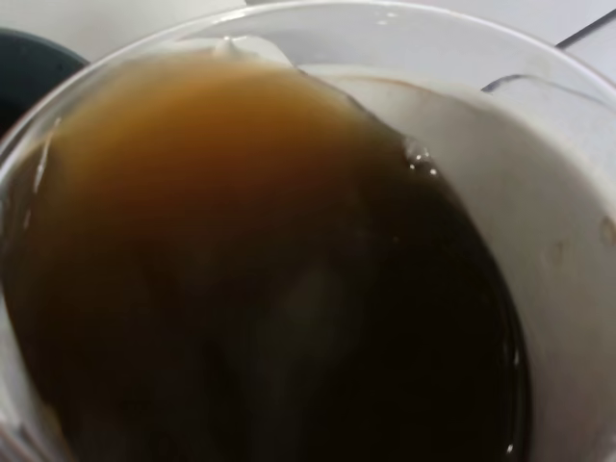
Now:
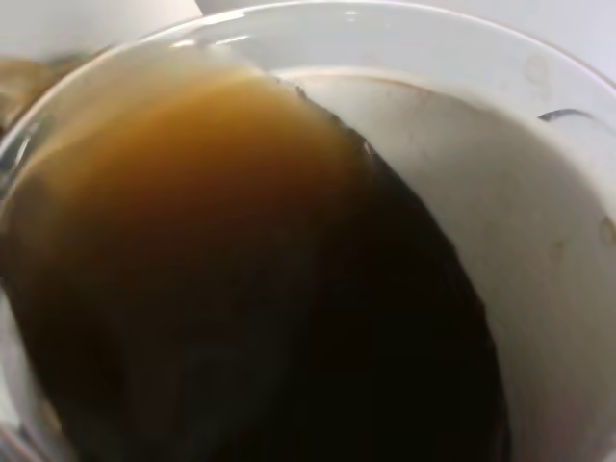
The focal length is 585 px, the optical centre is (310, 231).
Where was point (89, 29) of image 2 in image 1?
[104, 13]
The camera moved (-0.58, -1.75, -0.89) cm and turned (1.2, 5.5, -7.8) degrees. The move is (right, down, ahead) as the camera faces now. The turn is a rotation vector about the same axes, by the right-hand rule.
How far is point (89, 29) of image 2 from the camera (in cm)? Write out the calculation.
In image 1: (104, 13)
Lens distortion: small
Without the rotation = (104, 13) rotated by (-1.2, -5.5, 7.8) degrees = (73, -11)
Shift in y = -11 − 29 = -40 px
Pixels from centre = -11 − 231 = -242 px
Depth = (focal length × move down − pixels from centre × move ahead) ÷ shift = (585 × (-1.75) − (-242) × (-0.89)) ÷ (-40) = (-1023.75 − 215.38) ÷ (-40) = -1239.13 ÷ (-40) = 31.0 cm
